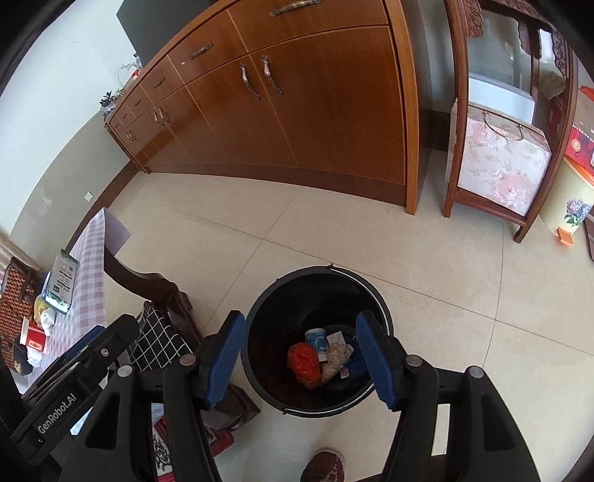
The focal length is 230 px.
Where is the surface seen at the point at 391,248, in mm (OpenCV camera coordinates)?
(268, -19, 625)

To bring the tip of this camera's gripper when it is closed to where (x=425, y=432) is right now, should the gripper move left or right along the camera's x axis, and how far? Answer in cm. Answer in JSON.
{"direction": "right", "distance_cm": 3.3}

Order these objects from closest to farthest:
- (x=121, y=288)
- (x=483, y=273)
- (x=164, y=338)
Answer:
(x=483, y=273) < (x=164, y=338) < (x=121, y=288)

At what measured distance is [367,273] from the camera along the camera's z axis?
1.999 ft

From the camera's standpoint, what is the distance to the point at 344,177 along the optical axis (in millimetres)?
718

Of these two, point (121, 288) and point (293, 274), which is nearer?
point (293, 274)

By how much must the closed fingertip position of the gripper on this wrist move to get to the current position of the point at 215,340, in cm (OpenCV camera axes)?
(-3.7, 0.0, -4.1)

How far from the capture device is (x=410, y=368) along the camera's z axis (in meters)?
0.069

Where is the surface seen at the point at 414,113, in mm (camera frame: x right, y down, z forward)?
(256, -316, 386)

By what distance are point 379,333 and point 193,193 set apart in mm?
1319

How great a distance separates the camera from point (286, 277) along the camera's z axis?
15.47 inches

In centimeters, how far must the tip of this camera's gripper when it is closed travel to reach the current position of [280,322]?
32.8

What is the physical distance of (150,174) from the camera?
1.788m

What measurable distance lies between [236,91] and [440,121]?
77.1 centimetres

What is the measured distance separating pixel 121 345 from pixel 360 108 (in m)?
0.606

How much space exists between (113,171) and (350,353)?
289.4 centimetres

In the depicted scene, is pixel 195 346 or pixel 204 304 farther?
pixel 204 304

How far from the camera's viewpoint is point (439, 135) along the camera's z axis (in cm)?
71.9

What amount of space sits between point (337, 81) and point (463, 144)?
336 mm

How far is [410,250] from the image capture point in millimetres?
601

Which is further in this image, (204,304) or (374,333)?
(204,304)

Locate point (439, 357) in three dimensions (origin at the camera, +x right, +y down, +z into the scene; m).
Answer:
(0.334, 0.245, 0.429)

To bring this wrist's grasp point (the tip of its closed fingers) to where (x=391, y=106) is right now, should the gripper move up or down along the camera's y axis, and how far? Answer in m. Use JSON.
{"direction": "up", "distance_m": 0.378}

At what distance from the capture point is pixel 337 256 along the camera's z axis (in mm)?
669

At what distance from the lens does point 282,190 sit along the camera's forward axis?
3.002 feet

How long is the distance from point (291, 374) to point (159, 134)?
4.663ft

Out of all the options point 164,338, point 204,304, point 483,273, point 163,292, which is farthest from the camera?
point 204,304
